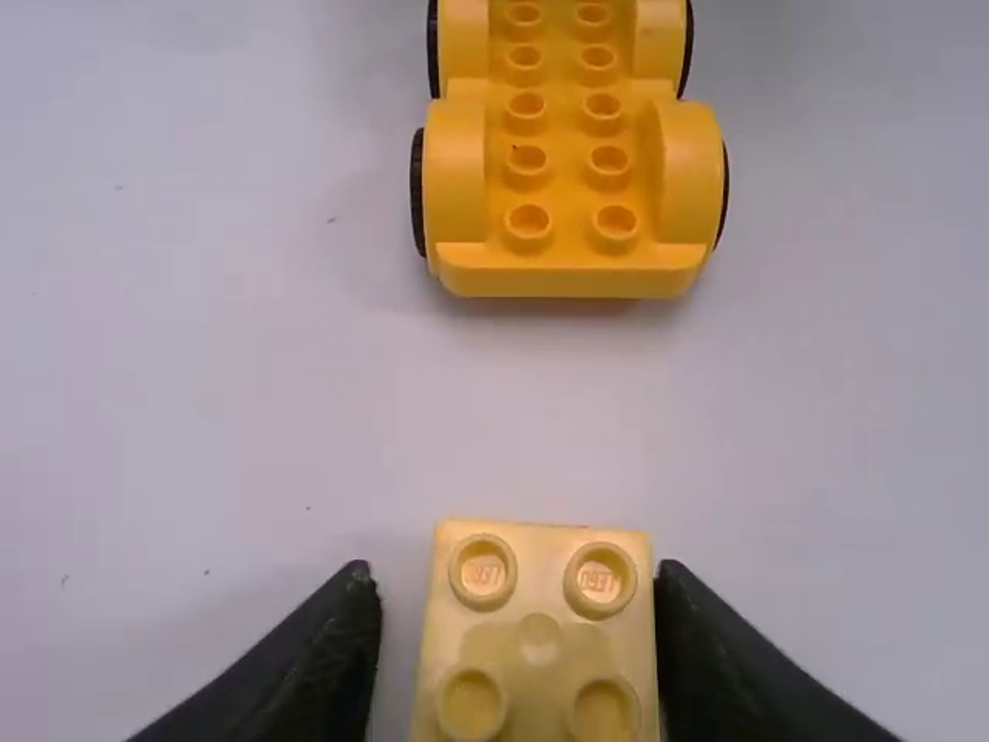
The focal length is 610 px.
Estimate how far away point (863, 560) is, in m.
0.106
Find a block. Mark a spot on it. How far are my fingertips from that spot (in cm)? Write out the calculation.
Where the fingertips would meet: at (510, 596), depth: about 9.5 cm
Block: at (536, 650), depth: about 7.9 cm
Forward = object depth - fingertip depth = 7.9 - 9.5 = -1.6 cm
Right of the fingertips: about 0.3 cm
Down from the fingertips: about 0.1 cm
Total distance = sqrt(forward^2 + right^2 + down^2) = sqrt((-1.6)^2 + 0.3^2 + 0.1^2) = 1.6 cm
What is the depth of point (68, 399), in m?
0.118
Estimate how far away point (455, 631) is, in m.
0.081
